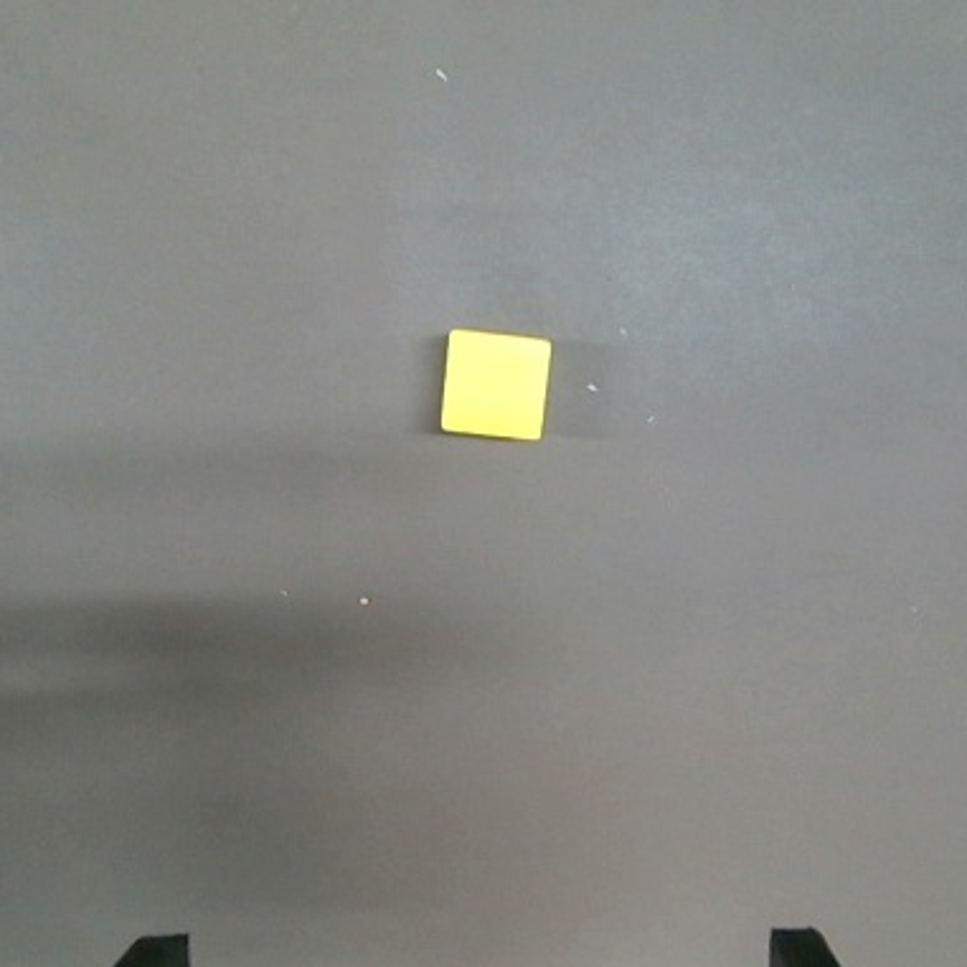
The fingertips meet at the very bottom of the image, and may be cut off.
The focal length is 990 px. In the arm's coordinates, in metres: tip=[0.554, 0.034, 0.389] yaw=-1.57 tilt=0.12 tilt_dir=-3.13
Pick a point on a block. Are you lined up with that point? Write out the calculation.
Block: at (496, 389)
Spot straight below the gripper: (518, 536)
Offset right in the image: about -0.009 m
Offset up in the image: about 0.082 m
Image right, in the arm's axes = (cos(yaw), sin(yaw)) = (cos(-1.57), sin(-1.57)) = (0.001, -1.000)
Image up, in the arm's axes = (-sin(yaw), cos(yaw)) = (1.000, 0.001)
Move = offset right * image right + offset up * image up = -0.009 * (0.001, -1.000) + 0.082 * (1.000, 0.001) = (0.082, 0.009) m
Goal = tip + move = (0.554, 0.034) + (0.082, 0.009) = (0.636, 0.043) m
Distance to move = sqrt(0.082^2 + 0.009^2) = 0.082 m
Lined up (within 0.02 m)? 0.082 >= 0.02, so no
